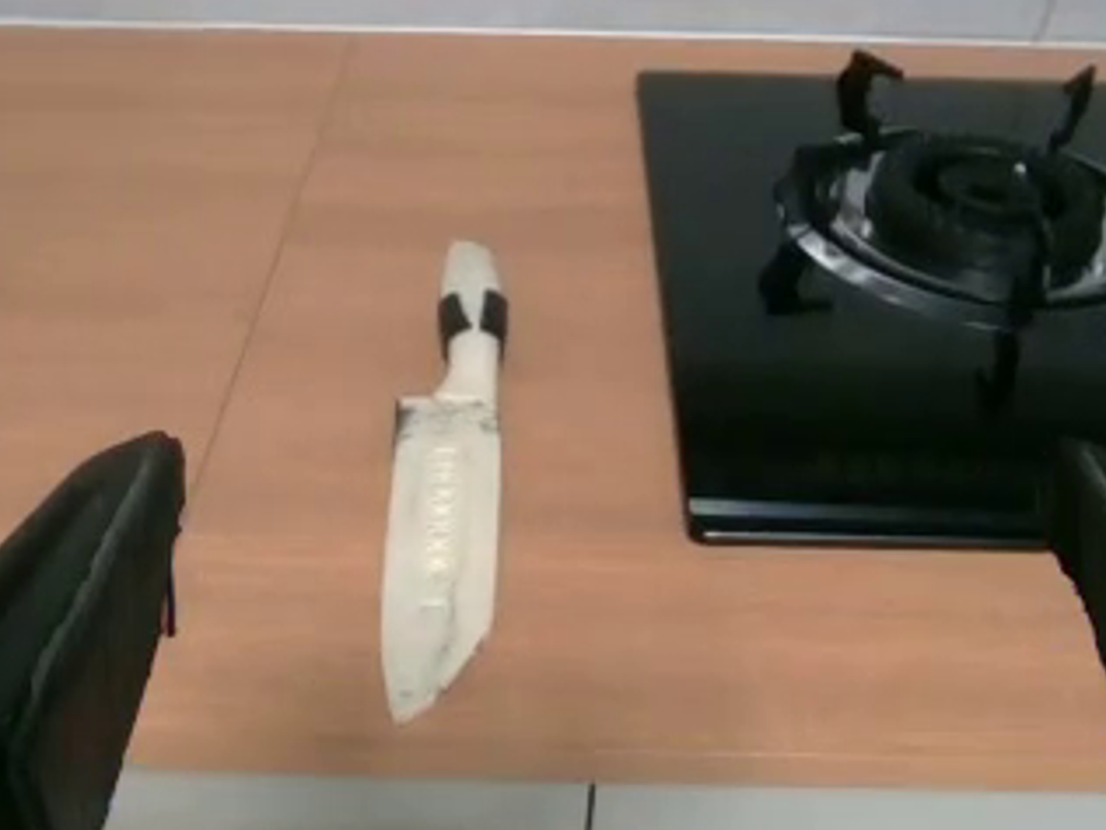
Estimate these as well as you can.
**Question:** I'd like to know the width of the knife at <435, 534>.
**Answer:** 1.7 in

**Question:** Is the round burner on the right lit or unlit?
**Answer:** Unlit

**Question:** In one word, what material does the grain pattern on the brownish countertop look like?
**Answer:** Wood

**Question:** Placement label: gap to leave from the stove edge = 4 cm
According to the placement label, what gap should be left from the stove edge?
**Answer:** 4 cm

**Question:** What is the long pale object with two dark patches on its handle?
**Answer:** It is a knife.

